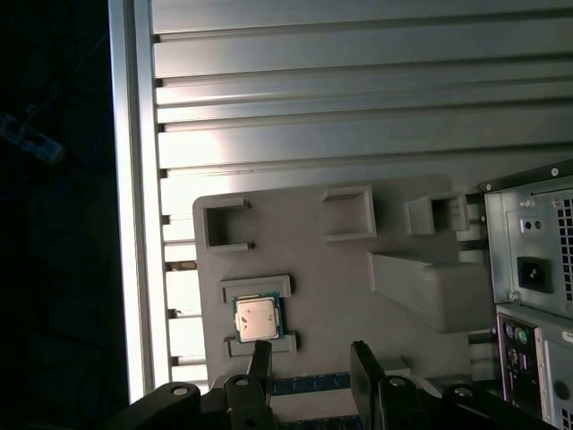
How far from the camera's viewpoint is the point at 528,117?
0.31 m

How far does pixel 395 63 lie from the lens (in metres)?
0.31

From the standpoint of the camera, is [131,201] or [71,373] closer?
[131,201]

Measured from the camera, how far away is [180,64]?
0.31m

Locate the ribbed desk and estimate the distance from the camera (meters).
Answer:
(358,90), 0.307 meters

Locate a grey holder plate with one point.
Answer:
[313,252]

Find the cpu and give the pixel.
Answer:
(258, 317)

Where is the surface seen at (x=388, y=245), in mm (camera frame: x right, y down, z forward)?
(84, 22, 295)

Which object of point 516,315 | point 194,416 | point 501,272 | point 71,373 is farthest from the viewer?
point 71,373

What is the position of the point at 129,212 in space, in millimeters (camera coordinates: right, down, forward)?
(-133, -6, 299)

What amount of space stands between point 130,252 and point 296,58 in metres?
0.22

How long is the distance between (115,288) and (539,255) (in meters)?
1.12

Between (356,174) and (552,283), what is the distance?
16.2 centimetres

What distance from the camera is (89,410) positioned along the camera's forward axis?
1088 millimetres

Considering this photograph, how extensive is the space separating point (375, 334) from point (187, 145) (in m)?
0.23

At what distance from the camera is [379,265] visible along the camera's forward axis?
0.27m

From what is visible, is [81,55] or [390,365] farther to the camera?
[81,55]

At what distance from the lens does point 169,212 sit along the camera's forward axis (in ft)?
0.99

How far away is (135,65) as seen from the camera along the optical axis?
0.31m

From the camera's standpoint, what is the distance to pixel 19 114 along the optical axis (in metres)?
1.13
